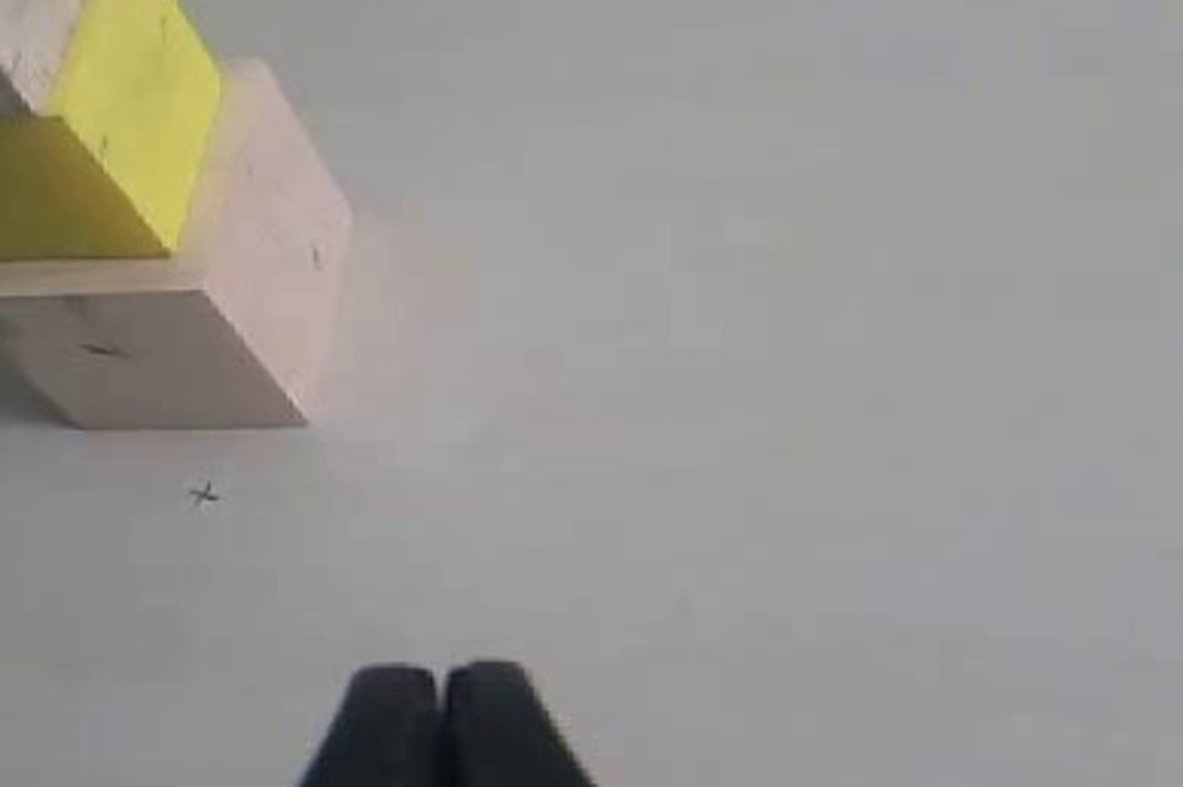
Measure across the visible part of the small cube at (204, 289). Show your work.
Physical size ≈ 10.8 cm
Edges: (51, 401), (337, 193)
Apparent size = sqrt((337 - 51)^2 + (401 - 193)^2) = 354 px
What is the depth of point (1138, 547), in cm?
36.1
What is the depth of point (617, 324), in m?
0.438
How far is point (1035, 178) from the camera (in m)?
0.420
